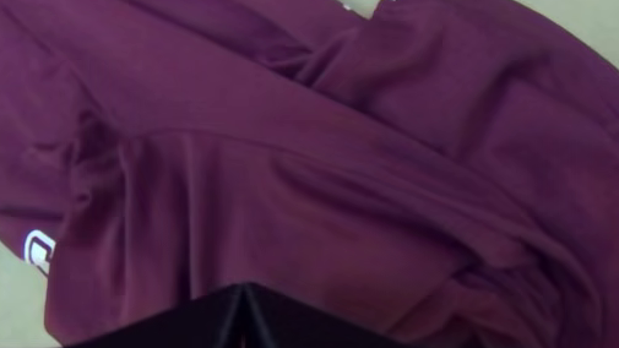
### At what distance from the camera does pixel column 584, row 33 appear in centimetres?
13.4

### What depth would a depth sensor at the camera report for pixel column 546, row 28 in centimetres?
13.0

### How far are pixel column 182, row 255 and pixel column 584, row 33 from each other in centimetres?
17.5

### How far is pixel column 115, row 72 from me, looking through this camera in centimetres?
15.7

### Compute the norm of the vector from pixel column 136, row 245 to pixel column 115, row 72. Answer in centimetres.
7.3

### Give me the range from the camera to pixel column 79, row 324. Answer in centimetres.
14.2

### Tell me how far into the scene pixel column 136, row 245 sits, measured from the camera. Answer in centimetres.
13.7

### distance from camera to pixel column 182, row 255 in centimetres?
13.7

